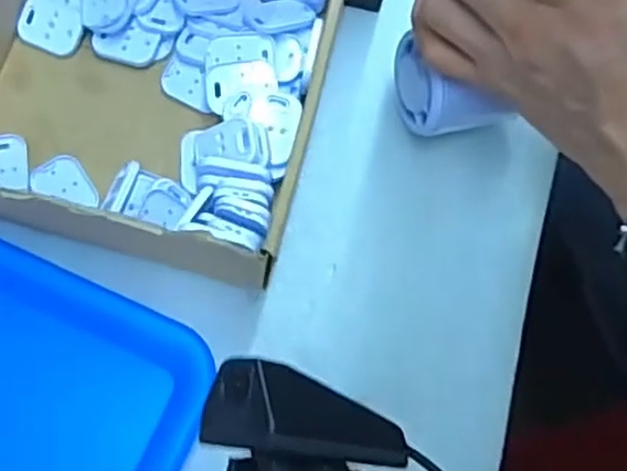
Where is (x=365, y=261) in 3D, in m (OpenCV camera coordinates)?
(0.028, 0.014, 0.397)

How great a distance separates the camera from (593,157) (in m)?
0.344

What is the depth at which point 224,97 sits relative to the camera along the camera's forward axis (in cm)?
39.5

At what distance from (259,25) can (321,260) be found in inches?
5.44

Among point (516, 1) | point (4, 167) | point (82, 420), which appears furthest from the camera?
point (4, 167)

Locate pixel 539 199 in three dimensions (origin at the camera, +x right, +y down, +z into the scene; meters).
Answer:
(0.124, -0.020, 0.417)

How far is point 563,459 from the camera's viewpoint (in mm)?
760

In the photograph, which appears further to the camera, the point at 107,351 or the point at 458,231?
the point at 458,231

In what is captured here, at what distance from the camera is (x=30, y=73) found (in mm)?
408

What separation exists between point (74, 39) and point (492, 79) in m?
0.238

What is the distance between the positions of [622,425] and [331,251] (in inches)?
18.40

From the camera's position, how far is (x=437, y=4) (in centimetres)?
33.4

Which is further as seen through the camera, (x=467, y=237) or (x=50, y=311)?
(x=467, y=237)

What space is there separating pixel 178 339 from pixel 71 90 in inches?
6.54

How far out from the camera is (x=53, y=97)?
0.406 m

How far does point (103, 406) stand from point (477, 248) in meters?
0.211

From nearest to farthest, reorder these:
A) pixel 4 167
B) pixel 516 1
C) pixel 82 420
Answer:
pixel 516 1
pixel 82 420
pixel 4 167

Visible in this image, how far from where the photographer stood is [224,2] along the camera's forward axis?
422 mm

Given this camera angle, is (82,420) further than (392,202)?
No

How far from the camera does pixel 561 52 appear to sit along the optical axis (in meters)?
0.308

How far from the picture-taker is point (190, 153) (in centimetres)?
39.2

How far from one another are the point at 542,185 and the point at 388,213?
0.294ft

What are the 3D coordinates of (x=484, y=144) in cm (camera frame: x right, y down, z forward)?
(9.6, -5.2, 42.2)
